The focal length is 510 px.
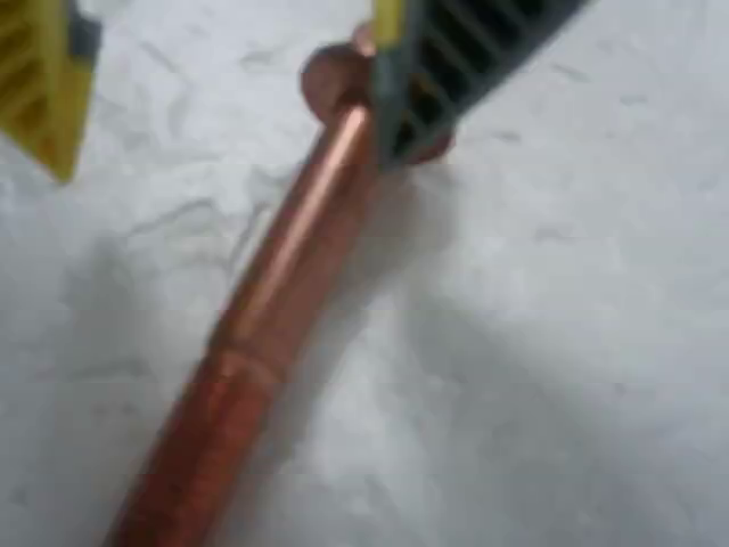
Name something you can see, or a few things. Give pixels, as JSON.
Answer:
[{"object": "copper bolt", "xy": [286, 296]}, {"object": "foam sheet", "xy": [547, 343]}]

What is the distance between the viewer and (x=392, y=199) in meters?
0.142
